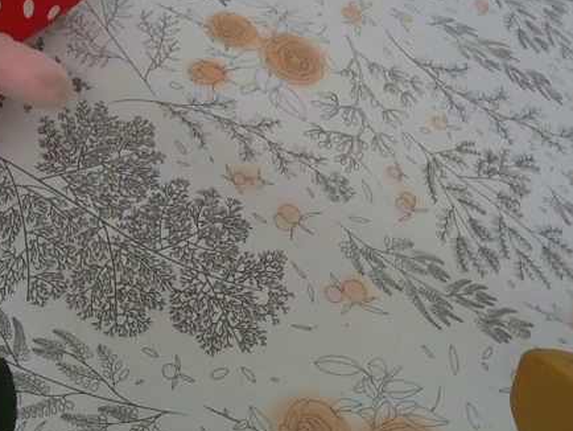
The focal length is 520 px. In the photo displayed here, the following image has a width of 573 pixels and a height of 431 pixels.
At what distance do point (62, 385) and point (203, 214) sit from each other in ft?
0.308

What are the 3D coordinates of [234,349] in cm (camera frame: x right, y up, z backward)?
(-2.2, -5.6, -22.2)

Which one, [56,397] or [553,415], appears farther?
[56,397]

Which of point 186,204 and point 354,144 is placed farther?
point 354,144

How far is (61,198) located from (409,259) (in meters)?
0.172

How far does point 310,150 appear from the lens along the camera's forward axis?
0.923 feet

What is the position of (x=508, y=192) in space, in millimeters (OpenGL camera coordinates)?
(131, 14, -315)

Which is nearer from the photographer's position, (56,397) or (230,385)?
(56,397)

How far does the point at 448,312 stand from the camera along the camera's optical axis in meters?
0.265

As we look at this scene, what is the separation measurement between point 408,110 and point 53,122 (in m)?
0.203

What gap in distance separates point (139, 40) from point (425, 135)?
0.175 m

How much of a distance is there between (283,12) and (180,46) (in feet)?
0.253

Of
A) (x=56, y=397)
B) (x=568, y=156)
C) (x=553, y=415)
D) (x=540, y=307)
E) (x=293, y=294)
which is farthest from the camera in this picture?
(x=568, y=156)

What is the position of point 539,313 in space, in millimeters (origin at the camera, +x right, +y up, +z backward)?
(131, -51, -282)

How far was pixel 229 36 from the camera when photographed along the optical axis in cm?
30.0

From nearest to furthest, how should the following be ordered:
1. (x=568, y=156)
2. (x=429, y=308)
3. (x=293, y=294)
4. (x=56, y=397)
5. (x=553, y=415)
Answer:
(x=553, y=415), (x=56, y=397), (x=293, y=294), (x=429, y=308), (x=568, y=156)

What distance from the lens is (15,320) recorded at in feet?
0.652

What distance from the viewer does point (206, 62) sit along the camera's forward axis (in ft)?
0.937

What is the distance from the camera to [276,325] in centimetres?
23.3

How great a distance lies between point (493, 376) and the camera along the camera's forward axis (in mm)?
257

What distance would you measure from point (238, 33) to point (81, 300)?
0.590ft

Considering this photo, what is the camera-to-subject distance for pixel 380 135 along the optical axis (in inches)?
11.92

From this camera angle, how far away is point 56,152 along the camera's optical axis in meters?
0.234
